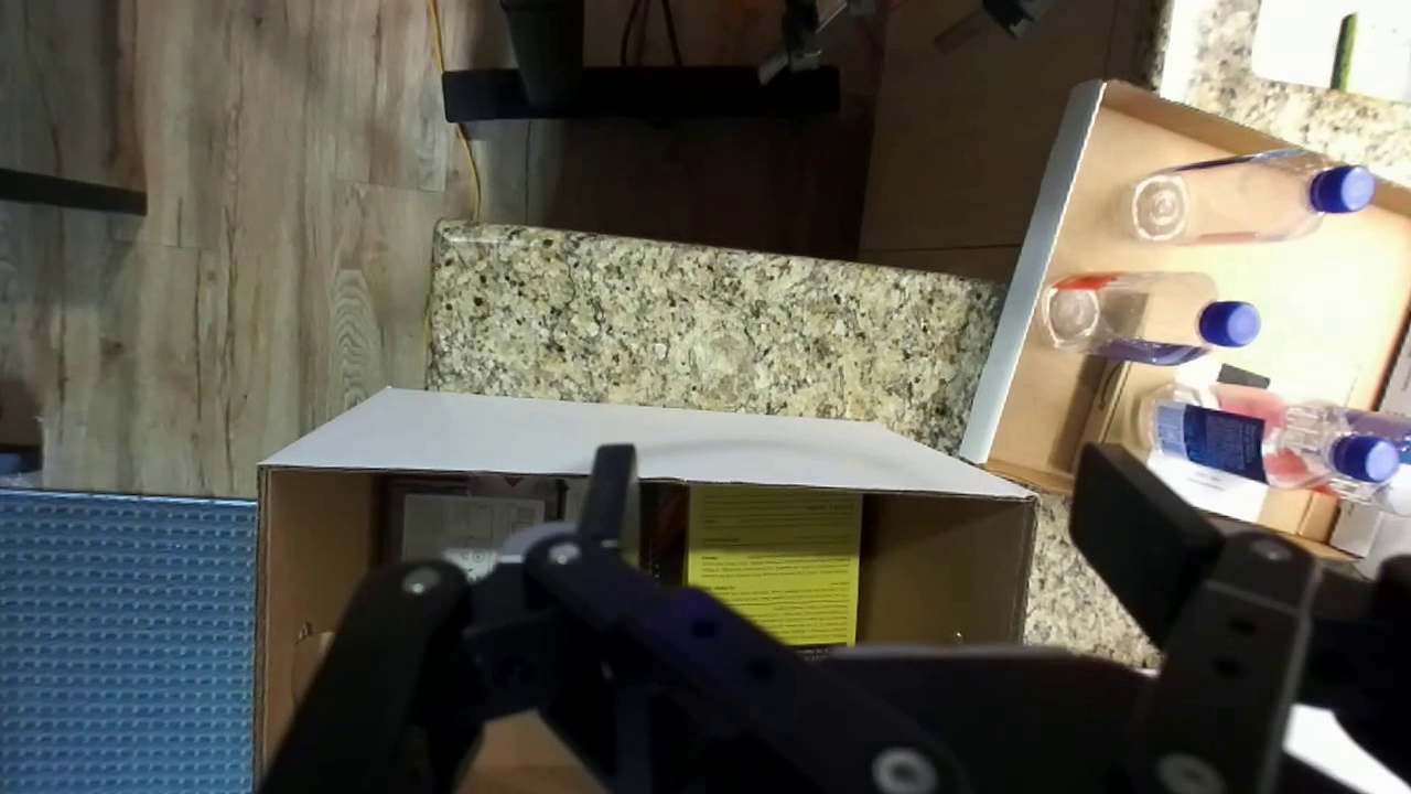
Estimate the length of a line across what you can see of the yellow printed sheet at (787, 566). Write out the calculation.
True span ≈ 14.7 cm
Opposite edges: (685, 561), (859, 570)
Apparent span = √((859 - 685)² + (570 - 561)²) = 174 px
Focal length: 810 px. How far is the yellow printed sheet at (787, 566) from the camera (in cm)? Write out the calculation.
Distance from the camera = focal length × true span / apparent span = 810 × 14.7 / 174 = 68.4 cm
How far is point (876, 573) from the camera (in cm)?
66.0
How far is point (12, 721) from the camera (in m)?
1.272
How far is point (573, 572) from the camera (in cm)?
11.1
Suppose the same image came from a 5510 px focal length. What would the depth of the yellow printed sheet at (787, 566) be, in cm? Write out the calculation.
Distance from the camera = focal length × true span / apparent span = 5510 × 14.7 / 174 = 465.5 cm
